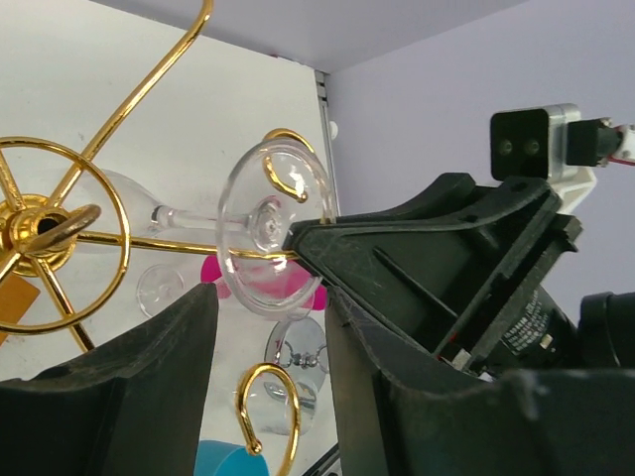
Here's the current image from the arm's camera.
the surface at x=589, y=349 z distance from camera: 9.4 inches
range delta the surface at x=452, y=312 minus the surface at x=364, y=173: -27.3 inches
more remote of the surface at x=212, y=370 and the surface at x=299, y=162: the surface at x=212, y=370
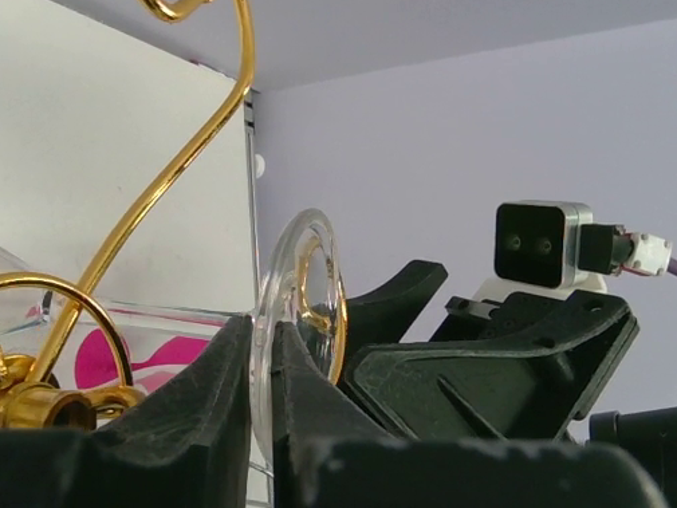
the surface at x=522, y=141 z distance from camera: 31.3 inches
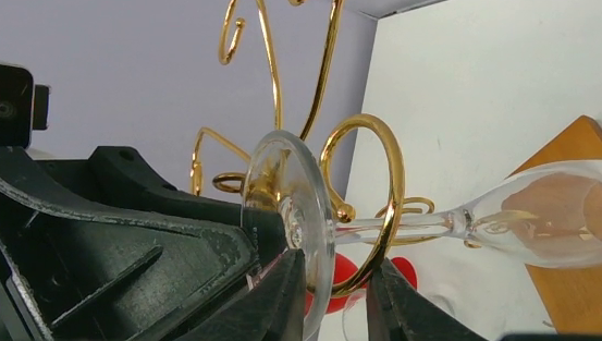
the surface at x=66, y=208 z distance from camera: 7.0 inches
